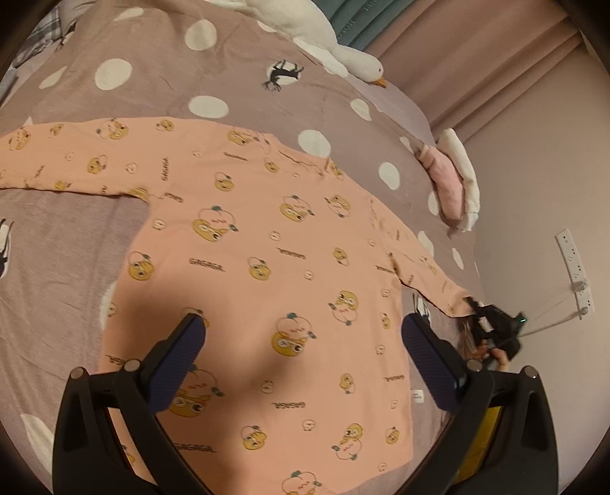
Is the surface at <232, 294> more in the foreground than the surface at <486, 227>?
a) Yes
b) No
Answer: a
dist the surface at <449, 117> to the surface at <484, 259>?
a) 49.8 inches
b) 34.4 inches
Answer: b
What depth would a depth sensor at the camera report for the surface at <255, 266>?
a) 5.3 inches
b) 9.1 inches
Answer: b
From this vantage point, how far off is the surface at <484, 259>?
a) 66.7 inches
b) 36.8 inches
Answer: b
Guess how far the surface at <316, 217> is from the lens.
a) 39.7 inches
b) 22.3 inches
c) 70.7 inches
d) 12.5 inches
Answer: d
The surface at <486, 227> from the surface at <268, 423>, distance?
a) 16.3 inches
b) 51.0 inches
c) 28.9 inches
Answer: b
